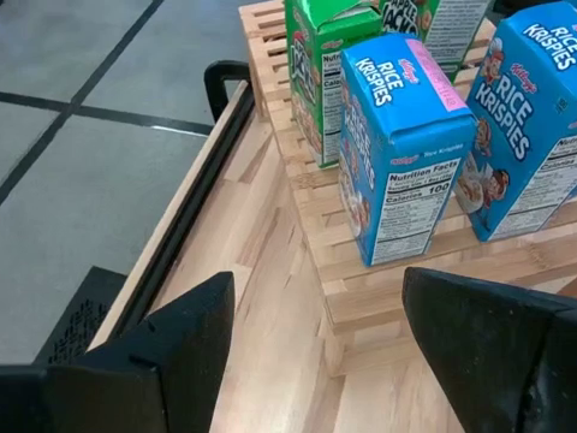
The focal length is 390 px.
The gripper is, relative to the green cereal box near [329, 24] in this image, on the left.
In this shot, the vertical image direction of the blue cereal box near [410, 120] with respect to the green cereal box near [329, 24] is down.
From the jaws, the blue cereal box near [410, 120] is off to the right as seen in the photo.
